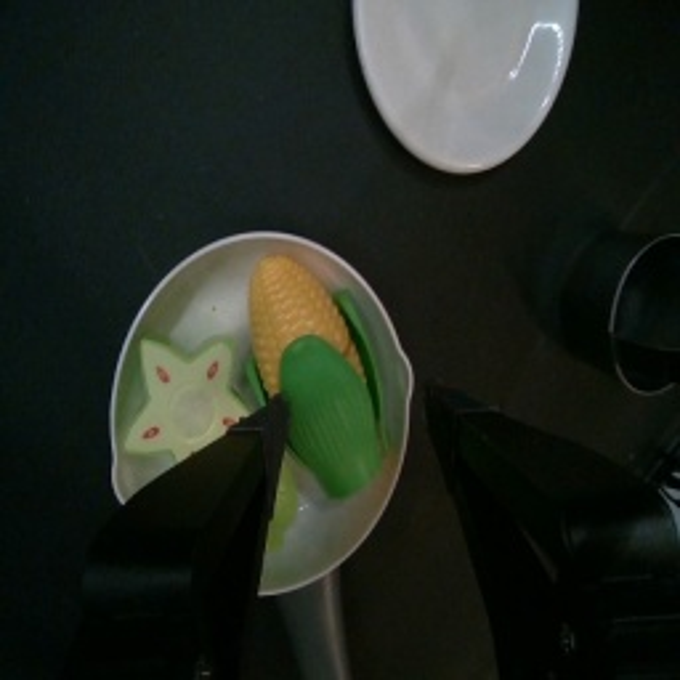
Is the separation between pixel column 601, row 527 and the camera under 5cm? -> nope
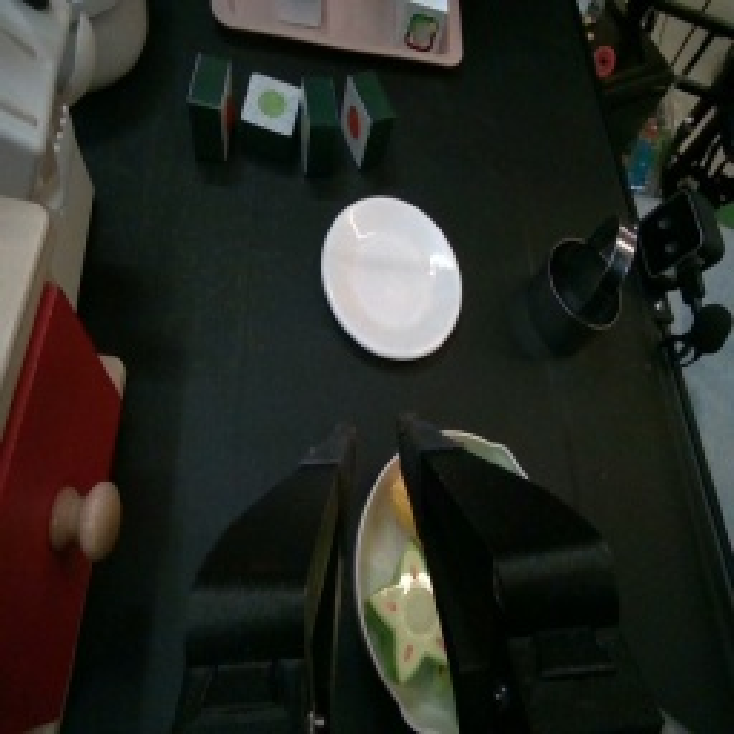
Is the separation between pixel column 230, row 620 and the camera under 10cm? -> yep
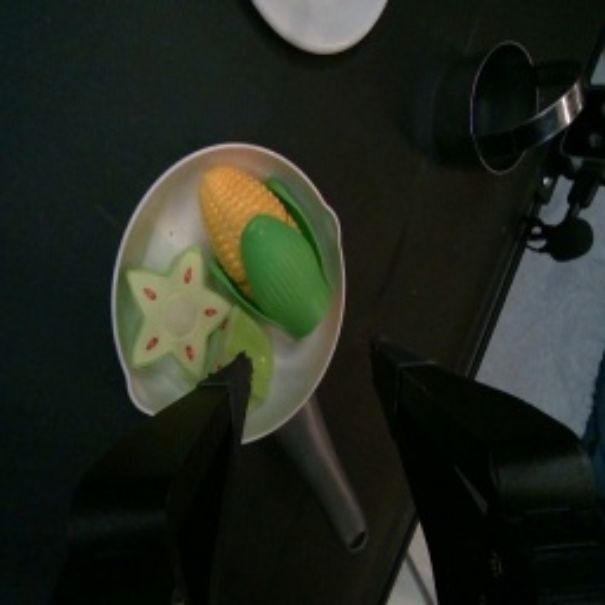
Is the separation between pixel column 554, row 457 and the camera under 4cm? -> nope
